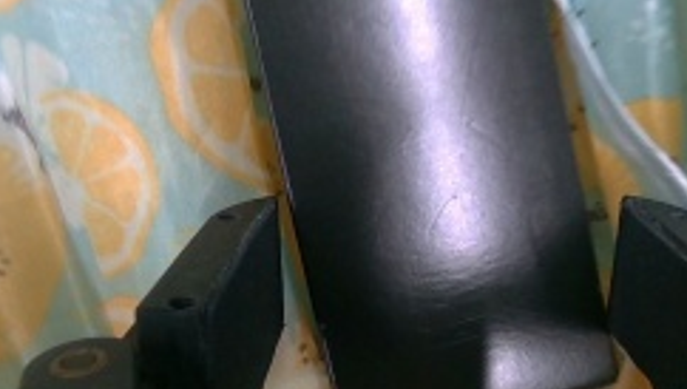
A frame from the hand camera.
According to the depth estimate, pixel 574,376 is 8.6 centimetres from the camera.
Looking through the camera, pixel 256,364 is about 8.4 centimetres away.
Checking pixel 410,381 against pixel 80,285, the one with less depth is pixel 410,381.
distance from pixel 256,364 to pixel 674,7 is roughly 8.9 centimetres
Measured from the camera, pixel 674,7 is 10.1 centimetres away.
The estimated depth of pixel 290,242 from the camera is 9.7 centimetres.
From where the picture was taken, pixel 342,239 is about 8.7 centimetres away.
